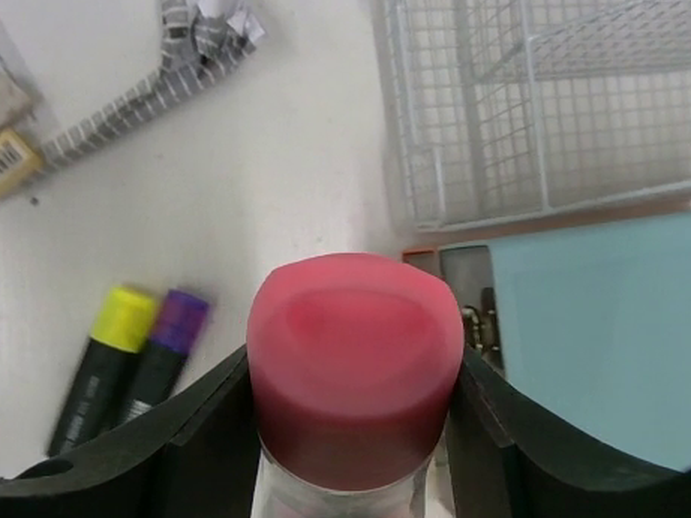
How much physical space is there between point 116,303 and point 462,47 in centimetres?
27.3

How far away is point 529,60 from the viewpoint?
32.3 cm

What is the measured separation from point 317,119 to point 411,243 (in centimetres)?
10.0

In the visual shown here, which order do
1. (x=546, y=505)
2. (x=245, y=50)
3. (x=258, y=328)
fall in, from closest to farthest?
1. (x=546, y=505)
2. (x=258, y=328)
3. (x=245, y=50)

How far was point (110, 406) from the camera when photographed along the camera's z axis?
0.34 metres

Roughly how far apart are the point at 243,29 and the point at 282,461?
0.880ft

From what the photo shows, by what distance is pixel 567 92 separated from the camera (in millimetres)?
410

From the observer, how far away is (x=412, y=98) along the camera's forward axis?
389 mm

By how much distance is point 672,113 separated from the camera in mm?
425

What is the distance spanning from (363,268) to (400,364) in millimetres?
21

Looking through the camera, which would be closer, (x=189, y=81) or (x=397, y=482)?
(x=397, y=482)

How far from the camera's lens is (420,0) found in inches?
15.43

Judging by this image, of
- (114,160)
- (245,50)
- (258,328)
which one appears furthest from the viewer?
(114,160)

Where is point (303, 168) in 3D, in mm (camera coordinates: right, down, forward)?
(-26, -57, 377)

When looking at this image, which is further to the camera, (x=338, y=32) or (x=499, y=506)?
(x=338, y=32)

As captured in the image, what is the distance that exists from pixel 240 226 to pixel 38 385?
5.86 inches

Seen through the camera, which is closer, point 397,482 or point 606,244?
point 397,482

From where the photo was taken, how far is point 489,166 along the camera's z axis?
1.305ft

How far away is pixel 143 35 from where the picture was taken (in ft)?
1.12

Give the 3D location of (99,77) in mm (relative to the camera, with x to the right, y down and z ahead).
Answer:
(-136, -101, 339)

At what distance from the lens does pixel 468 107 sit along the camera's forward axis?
15.61 inches

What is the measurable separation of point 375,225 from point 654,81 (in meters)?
0.23

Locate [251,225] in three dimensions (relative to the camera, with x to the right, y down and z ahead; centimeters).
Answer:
(-5.8, -2.1, 37.1)
